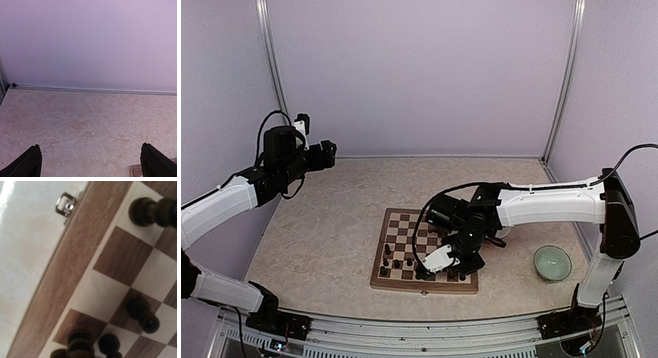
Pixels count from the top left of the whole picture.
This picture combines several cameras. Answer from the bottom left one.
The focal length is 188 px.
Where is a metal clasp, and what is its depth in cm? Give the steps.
Pixel: (65, 203)
Edges: (60, 214), (70, 194)
Size in pixels = sqrt((70 - 60)**2 + (214 - 194)**2) = 22 px
Actual size ~ 1.4 cm
Depth = focal length * actual size / size in pixels = 188 * 1.4 / 22 = 12.0 cm
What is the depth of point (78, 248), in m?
0.113
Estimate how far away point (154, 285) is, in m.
0.125
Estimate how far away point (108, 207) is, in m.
0.107
